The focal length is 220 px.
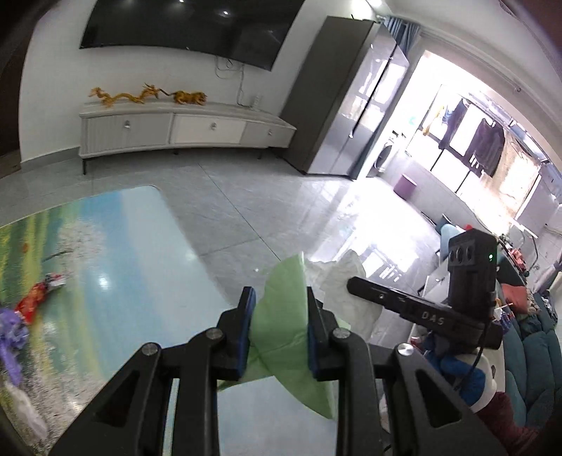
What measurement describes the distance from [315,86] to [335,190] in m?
1.083

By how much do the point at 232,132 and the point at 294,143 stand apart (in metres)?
0.720

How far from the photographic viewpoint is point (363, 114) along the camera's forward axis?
1.829 metres

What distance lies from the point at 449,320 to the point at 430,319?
18mm

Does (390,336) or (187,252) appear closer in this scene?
(187,252)

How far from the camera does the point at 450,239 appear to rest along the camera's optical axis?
0.631ft

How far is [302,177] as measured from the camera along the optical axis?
201.9 cm

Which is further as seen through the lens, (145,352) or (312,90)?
(312,90)

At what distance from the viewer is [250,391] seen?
205mm

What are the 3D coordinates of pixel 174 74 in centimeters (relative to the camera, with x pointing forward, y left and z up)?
(109.3, 75.1, 117.7)

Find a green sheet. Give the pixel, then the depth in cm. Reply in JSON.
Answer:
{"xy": [281, 337], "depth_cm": 8.6}

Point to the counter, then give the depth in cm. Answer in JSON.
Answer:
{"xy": [116, 267], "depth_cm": 24.5}

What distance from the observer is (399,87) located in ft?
5.941

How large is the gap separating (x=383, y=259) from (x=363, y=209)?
70.1 cm

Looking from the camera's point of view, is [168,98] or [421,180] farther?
[421,180]

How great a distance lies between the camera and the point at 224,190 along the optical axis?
1359 mm

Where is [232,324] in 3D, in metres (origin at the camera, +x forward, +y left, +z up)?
(0.085, 0.019, -0.038)

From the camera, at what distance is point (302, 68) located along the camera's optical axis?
1686 mm

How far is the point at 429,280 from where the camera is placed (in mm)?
1177

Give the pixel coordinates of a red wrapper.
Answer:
[37,298]
